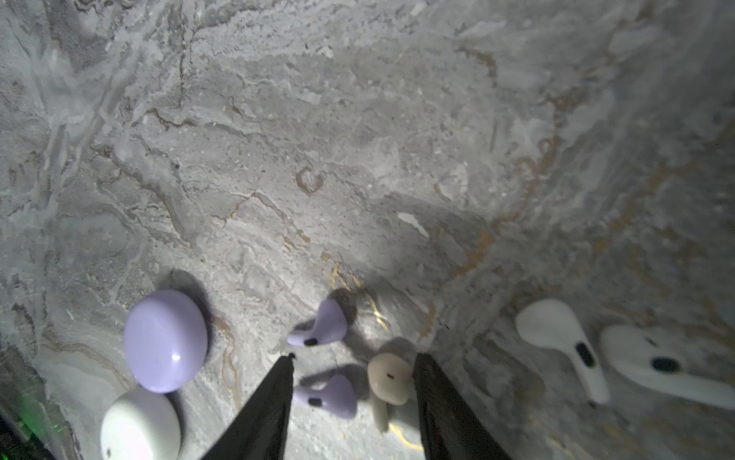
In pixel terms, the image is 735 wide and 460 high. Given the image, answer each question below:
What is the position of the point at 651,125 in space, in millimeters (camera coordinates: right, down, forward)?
(90, -28, 77)

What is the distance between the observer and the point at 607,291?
0.081 m

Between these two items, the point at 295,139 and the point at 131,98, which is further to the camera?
the point at 131,98

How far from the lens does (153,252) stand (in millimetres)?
160

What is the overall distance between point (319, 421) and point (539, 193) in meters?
0.129

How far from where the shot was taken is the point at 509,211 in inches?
3.58

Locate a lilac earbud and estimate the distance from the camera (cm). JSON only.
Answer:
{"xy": [330, 396], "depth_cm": 10.4}

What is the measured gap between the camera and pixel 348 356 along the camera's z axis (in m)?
0.114

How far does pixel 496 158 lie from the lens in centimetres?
9.2

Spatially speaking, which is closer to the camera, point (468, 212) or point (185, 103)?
point (468, 212)

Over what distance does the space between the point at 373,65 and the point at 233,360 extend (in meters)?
0.153

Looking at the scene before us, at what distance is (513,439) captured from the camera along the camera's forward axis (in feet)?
0.300

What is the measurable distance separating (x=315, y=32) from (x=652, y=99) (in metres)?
0.124

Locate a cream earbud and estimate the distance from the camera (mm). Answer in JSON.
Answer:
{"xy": [389, 378], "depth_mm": 101}

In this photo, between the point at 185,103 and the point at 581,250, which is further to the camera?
the point at 185,103

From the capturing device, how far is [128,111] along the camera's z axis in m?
0.167

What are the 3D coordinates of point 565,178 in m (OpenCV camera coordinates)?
(0.070, -0.014, 0.085)

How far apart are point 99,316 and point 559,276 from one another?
27.1 centimetres

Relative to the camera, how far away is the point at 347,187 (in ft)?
0.371
